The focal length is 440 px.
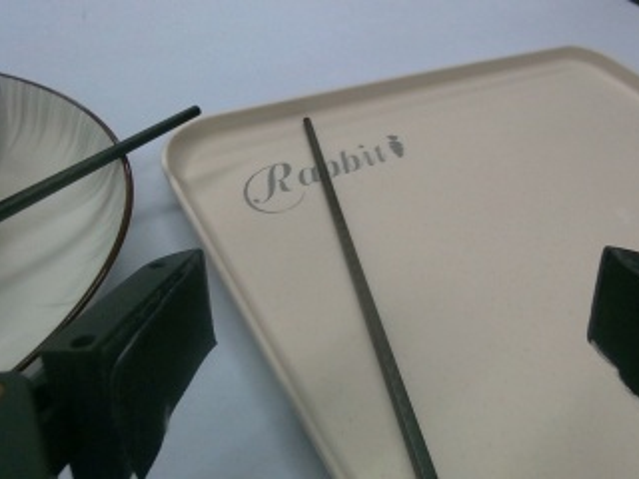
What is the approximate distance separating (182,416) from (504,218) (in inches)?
6.93

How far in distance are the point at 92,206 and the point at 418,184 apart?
0.153 m

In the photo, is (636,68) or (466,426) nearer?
(466,426)

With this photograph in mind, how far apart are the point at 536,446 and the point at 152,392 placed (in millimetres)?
139

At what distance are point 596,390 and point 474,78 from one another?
232 mm

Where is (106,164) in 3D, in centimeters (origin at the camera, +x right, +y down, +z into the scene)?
(-8.6, -3.0, 18.3)

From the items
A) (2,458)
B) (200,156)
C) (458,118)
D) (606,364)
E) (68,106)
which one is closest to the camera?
(2,458)

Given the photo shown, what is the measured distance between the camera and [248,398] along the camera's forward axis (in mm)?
152

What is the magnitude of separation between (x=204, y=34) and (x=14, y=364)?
0.250 m

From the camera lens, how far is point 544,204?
23.3 centimetres

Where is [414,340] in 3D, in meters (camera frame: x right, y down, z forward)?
(0.038, 0.040, 0.171)

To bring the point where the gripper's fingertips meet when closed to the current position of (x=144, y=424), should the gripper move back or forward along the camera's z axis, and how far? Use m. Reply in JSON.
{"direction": "back", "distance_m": 0.043}

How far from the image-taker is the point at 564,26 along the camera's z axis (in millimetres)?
417

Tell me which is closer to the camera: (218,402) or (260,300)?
(218,402)

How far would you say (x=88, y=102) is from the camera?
0.801ft

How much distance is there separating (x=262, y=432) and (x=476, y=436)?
0.245 ft

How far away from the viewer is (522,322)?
0.182 m

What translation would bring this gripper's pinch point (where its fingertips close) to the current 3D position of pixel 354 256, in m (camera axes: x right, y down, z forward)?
(-0.003, 0.000, 0.081)

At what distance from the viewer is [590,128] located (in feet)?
0.957

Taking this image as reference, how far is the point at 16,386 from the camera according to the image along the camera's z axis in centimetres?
6.0

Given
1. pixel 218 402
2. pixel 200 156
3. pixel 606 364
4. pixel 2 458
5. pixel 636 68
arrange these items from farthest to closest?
1. pixel 636 68
2. pixel 200 156
3. pixel 606 364
4. pixel 218 402
5. pixel 2 458

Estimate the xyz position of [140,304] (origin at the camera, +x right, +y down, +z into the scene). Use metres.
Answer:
(-0.029, 0.011, 0.073)

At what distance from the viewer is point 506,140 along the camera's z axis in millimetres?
268

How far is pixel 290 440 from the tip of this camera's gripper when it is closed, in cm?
7.3

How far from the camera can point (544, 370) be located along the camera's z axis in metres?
0.168

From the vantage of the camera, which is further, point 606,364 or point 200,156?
point 200,156

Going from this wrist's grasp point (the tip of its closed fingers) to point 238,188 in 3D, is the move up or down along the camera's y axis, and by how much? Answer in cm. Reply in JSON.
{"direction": "up", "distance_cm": 3.2}
